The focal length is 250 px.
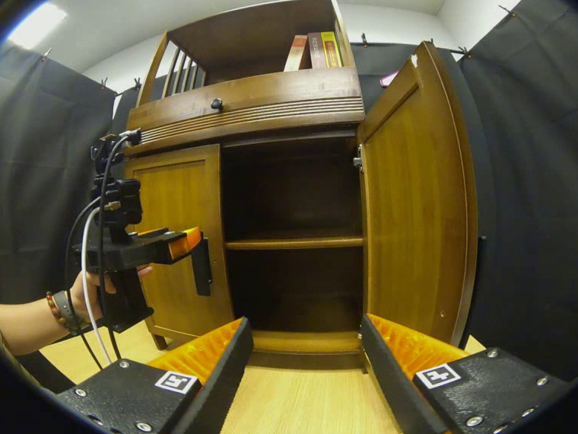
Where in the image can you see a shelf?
(295, 242)

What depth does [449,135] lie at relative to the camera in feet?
0.442

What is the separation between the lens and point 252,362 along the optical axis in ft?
1.830

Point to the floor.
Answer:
[303, 413]

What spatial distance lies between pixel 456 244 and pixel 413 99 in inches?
5.87

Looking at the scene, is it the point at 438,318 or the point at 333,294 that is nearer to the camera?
the point at 438,318

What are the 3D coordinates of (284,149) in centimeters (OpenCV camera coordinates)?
(-1.1, -18.2, 56.0)

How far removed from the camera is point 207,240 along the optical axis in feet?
1.562

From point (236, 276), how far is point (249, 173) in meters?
0.458

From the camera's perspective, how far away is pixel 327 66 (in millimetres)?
568

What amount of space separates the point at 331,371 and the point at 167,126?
78.7 centimetres

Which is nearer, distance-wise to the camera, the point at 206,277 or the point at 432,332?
the point at 432,332

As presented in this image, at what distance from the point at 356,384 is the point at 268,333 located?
273mm

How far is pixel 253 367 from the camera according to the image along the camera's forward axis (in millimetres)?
534

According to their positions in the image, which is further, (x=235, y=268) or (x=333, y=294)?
(x=333, y=294)

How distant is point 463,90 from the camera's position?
2.577ft

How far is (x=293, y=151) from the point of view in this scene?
589mm

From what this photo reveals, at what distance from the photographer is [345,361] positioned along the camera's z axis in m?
0.529

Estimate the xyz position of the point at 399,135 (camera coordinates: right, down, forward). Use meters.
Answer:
(0.119, -0.099, 0.227)
